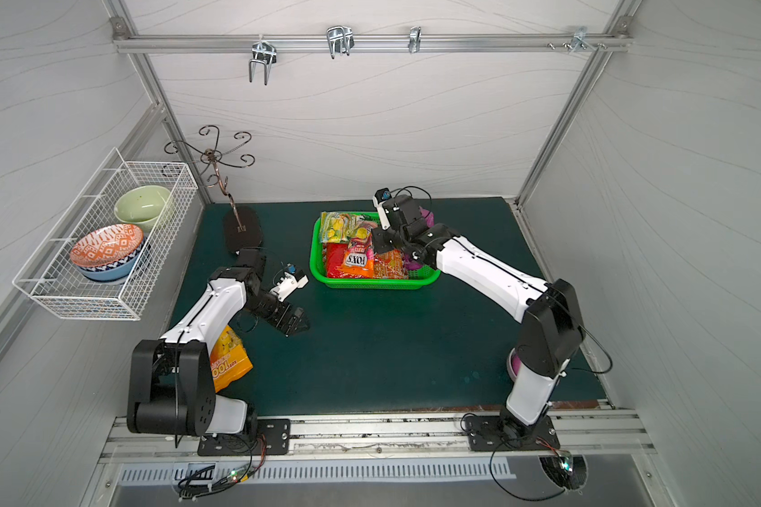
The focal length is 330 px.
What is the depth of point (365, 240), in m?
0.878
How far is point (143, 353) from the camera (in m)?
0.435
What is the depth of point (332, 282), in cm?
91.6
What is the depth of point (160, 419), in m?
0.426
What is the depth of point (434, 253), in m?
0.611
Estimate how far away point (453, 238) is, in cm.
62.3
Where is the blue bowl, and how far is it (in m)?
(119, 269), 0.582 m
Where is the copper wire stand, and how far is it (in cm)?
(210, 157), 90.4 cm
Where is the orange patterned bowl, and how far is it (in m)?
(104, 246), 0.648 m
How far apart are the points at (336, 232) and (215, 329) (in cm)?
52.7
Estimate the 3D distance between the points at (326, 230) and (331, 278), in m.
0.161
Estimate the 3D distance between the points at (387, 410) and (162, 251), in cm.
62.3
